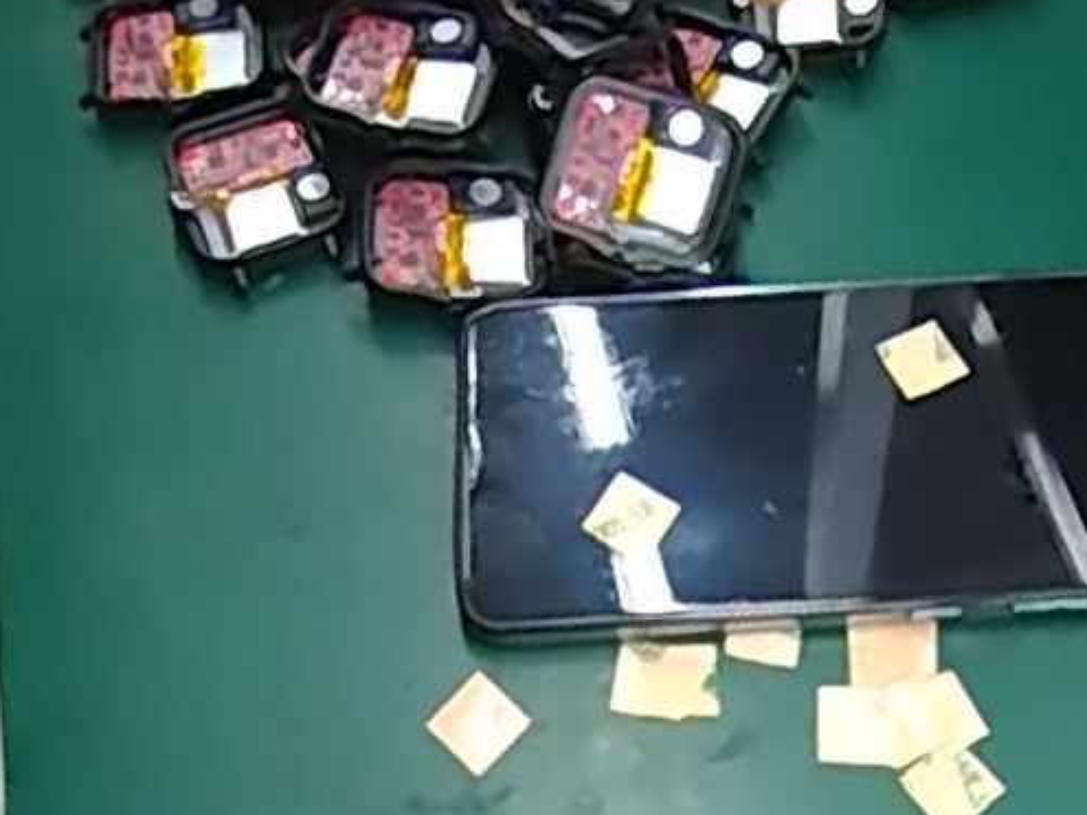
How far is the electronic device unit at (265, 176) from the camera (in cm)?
37.0
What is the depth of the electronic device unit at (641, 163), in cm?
34.8
